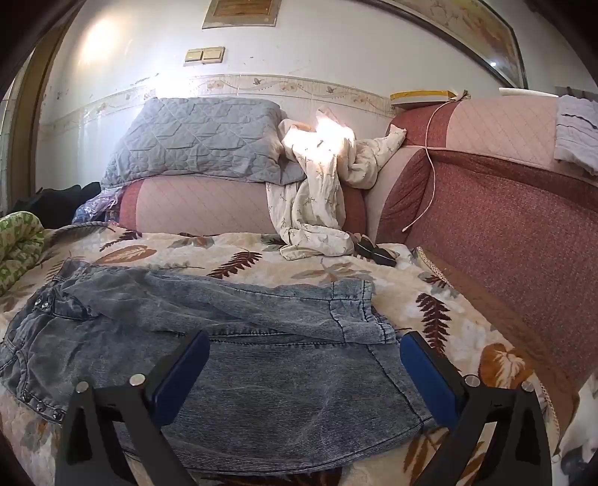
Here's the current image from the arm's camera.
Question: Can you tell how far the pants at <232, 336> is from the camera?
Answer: ~254 millimeters

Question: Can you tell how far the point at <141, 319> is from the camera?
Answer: ~243 millimeters

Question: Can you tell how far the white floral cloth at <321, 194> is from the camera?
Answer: ~581 millimeters

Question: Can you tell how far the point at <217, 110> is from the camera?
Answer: ~599 millimeters

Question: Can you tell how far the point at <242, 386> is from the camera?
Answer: ~195 millimeters

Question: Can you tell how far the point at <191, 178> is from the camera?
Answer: ~585 millimeters

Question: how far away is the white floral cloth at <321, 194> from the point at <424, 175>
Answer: ~374 millimeters

